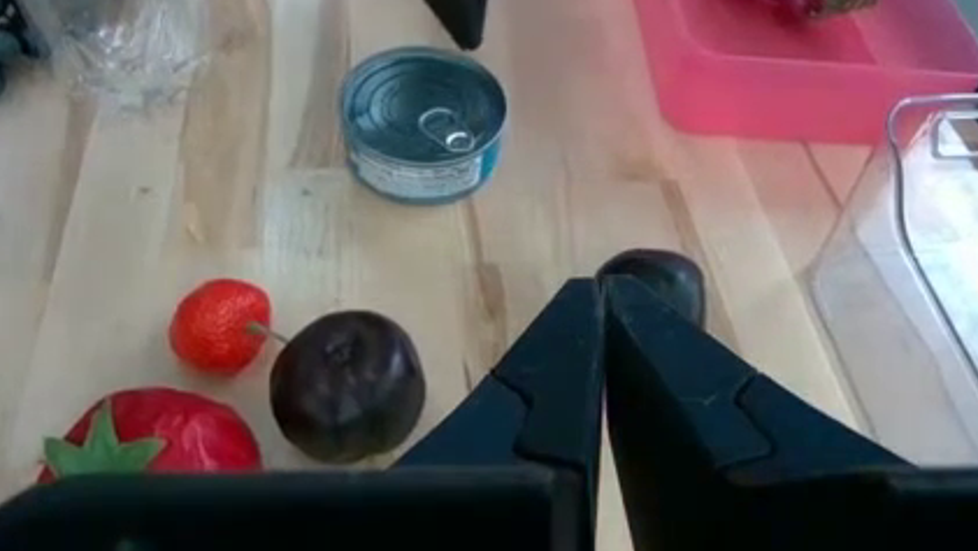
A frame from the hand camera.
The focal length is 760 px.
Q: Would you say the small red tomato is wider than 2 cm?
A: Yes.
Q: Which is nearer to us in this shot, the silver pull-tab lid or the dark plum? Tell me briefly.
A: The dark plum, I think.
Q: Can you tell how far the red strawberry is from the camera (centimeters)? Tell me briefly.
A: Roughly 23.5 cm from the viewpoint.
Q: For this image, determine the depth of the small red tomato. (in centimeters) Tell me briefly.
A: 29.8 cm from the camera.
